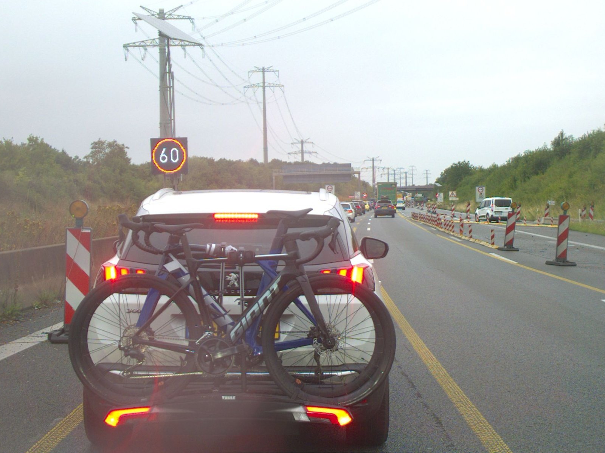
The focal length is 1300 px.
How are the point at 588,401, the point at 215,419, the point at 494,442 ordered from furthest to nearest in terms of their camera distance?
the point at 588,401 → the point at 494,442 → the point at 215,419

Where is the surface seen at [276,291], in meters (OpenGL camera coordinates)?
(-0.13, -0.33, -6.71)

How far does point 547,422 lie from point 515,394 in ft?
4.32

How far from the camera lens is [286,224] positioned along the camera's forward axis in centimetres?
736

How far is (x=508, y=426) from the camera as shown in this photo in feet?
29.2

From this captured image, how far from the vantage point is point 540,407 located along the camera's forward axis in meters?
9.54

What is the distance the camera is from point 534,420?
895cm

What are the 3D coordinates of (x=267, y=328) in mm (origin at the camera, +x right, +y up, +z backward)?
(-181, -529, -6769)

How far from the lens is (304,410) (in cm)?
647

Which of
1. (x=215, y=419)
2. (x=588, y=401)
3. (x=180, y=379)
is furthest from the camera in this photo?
(x=588, y=401)

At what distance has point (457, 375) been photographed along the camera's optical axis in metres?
11.3

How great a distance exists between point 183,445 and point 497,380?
5174 millimetres

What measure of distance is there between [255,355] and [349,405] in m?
0.57

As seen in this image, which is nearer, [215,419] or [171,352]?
[215,419]

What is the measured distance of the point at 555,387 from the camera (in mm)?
10619

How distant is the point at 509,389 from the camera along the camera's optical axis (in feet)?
34.3

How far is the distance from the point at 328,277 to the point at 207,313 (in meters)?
0.69

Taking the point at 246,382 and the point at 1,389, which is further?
the point at 1,389

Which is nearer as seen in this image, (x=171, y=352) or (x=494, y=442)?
(x=171, y=352)

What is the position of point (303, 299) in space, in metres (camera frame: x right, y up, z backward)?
(0.01, -0.36, -6.48)

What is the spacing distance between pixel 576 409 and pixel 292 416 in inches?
146

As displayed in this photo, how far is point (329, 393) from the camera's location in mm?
6448

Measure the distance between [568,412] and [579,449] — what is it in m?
1.40
